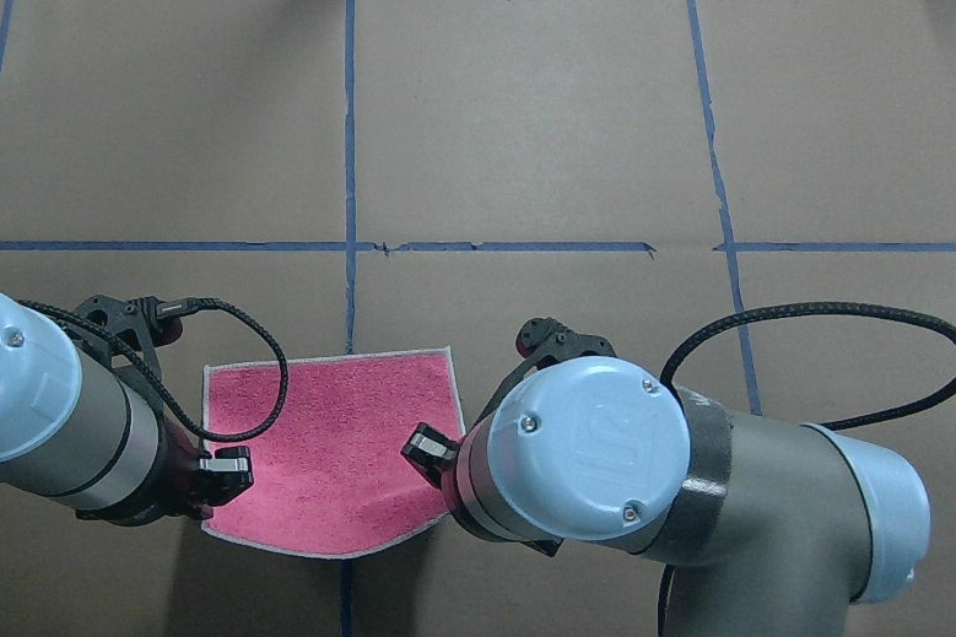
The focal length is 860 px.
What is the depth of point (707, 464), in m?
0.375
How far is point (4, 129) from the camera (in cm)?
94.1
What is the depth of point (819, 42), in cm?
99.0
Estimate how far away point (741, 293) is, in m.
0.882
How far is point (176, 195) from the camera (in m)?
0.923
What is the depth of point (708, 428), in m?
0.384
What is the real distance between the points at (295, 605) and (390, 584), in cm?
8.8
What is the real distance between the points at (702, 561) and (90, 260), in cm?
69.3
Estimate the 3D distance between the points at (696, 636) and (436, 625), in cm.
40.6
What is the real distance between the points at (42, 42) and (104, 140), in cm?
15.4
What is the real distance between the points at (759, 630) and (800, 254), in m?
0.638
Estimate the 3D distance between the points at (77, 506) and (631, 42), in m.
0.821
